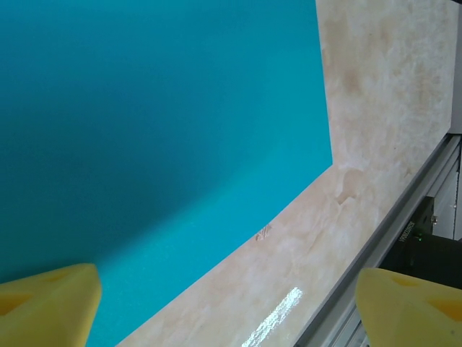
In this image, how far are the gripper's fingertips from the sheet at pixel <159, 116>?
about 6.4 cm
